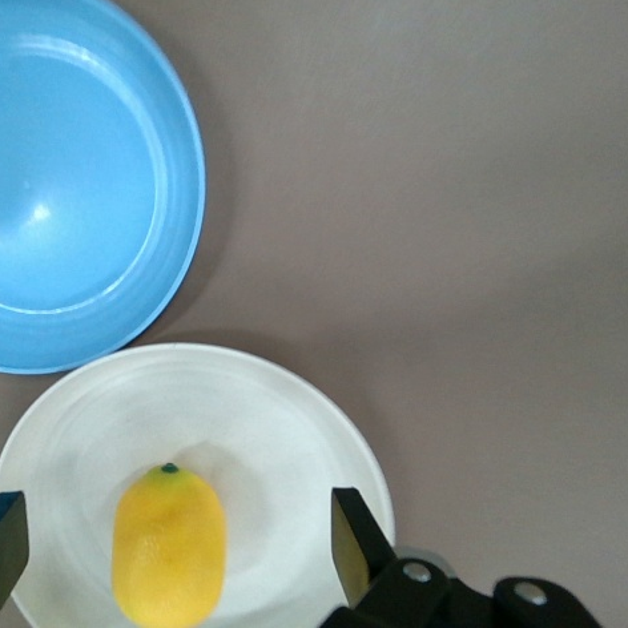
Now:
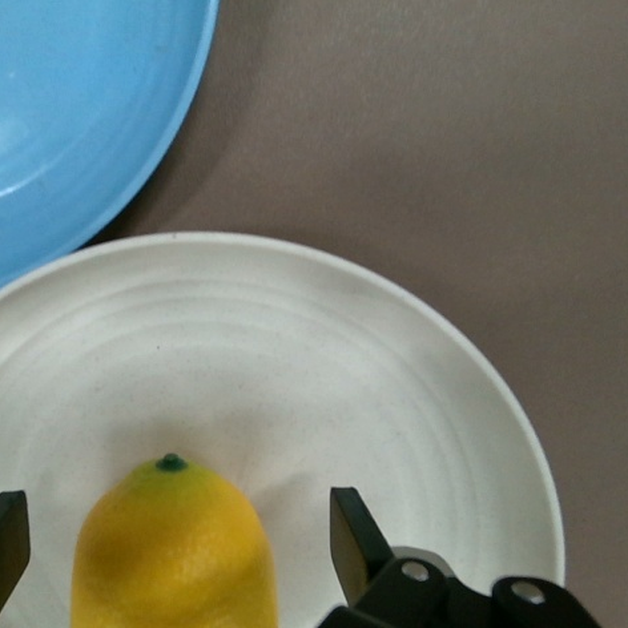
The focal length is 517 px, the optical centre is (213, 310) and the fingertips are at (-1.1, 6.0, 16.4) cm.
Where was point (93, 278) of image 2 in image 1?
[128, 361]
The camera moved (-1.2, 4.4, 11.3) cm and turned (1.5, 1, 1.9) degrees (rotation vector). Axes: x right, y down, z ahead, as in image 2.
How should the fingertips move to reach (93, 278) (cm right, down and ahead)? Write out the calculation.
Match in image 1: (128, 361)
Lens distortion: small
Without the rotation = (128, 361) rotated by (-1.5, -1, -1.9) degrees = (120, 378)
Disparity in y = 378 − 278 = 100 px
Pixels from centre = 378 − 310 = 68 px
Depth = (focal length × move down − pixels from centre × move ahead) ÷ disparity = (517 × 4.4 − 68 × 11.3) ÷ 100 = (2274.8 − 768.4) ÷ 100 = 1506.4 ÷ 100 = 15.1 cm
Right of the camera = (x − centre x) × depth ÷ focal length = (93 − 213) × 15.1 ÷ 517 = -3.5 cm
Down from the camera = (y − centre y) × depth ÷ focal length = (278 − 310) × 15.1 ÷ 517 = -0.9 cm
From the fingertips = (right, down, depth) − fingertips = (-3.5, -0.9, 15.1) − (-1.1, 6.0, 16.4) = (-2.4, -6.9, -1.3) cm
Between the fingers? no
